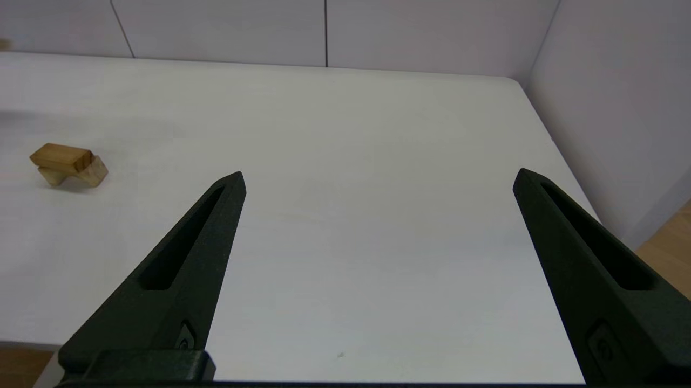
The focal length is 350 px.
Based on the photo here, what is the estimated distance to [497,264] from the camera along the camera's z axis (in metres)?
0.37

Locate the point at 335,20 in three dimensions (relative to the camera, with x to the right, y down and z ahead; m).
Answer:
(-0.020, -0.327, 0.644)

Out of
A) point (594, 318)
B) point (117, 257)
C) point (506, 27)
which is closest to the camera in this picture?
point (594, 318)

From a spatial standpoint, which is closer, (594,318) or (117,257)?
(594,318)

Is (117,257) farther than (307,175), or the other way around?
(307,175)

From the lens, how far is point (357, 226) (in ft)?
1.32

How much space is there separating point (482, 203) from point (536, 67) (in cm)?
40.0

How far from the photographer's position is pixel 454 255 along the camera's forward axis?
376 mm

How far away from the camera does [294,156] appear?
49.9cm

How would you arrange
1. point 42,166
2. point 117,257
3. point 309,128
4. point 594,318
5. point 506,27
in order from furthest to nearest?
point 506,27 > point 309,128 > point 42,166 > point 117,257 > point 594,318

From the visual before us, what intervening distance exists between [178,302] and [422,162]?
44.9 cm

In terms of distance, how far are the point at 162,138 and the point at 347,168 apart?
289 millimetres

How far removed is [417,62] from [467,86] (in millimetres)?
110

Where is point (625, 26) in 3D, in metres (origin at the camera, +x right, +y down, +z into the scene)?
(0.364, -0.221, 0.452)

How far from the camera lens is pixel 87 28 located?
0.69 meters

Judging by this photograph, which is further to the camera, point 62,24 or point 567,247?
point 62,24

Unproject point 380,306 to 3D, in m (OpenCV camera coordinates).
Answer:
(0.033, 0.105, 0.330)

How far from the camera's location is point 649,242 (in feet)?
1.54

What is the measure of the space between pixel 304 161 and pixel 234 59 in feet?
1.19

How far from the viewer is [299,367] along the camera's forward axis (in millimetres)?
289

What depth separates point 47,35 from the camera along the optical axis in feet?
2.30

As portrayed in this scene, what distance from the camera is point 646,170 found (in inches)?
15.96

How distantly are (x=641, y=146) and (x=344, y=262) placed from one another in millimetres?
382
